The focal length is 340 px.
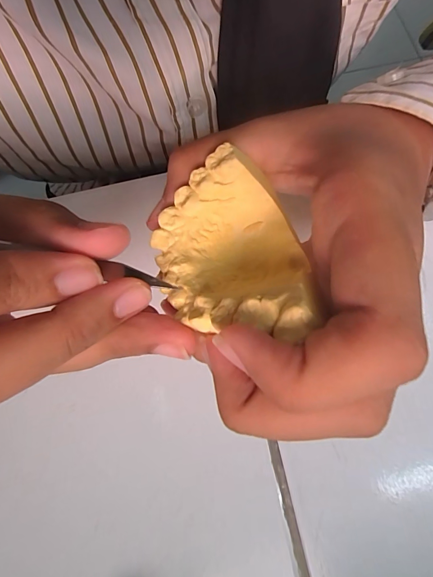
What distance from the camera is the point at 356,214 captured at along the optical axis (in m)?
0.076

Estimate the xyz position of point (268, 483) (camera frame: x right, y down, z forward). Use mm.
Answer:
(37, 129, 242)

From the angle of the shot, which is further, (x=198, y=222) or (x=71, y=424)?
(x=71, y=424)

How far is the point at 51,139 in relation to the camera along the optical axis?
19.5 cm

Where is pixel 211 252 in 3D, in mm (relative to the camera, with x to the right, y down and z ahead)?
(-1, -13, 110)

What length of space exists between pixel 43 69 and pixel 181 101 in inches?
2.79

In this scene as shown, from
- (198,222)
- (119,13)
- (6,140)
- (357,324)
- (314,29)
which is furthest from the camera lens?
(6,140)

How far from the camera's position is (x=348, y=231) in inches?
3.01

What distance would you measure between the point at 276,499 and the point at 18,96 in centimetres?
28.6

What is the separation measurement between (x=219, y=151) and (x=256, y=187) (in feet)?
0.053

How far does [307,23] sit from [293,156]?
0.117 m

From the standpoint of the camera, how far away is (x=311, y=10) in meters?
0.160

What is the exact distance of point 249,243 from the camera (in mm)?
110

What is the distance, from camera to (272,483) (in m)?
0.242

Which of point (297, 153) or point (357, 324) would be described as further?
point (297, 153)

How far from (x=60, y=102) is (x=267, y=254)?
158 mm

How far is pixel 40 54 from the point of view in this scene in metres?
0.159

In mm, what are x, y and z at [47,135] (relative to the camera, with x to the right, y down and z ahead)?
(-97, -91, 192)

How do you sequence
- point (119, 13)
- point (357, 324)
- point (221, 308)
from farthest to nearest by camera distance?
point (119, 13), point (221, 308), point (357, 324)

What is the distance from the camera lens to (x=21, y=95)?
6.76 inches

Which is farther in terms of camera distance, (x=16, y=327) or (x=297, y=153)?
(x=297, y=153)

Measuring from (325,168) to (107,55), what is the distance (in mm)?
121

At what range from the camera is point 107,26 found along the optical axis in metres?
0.145
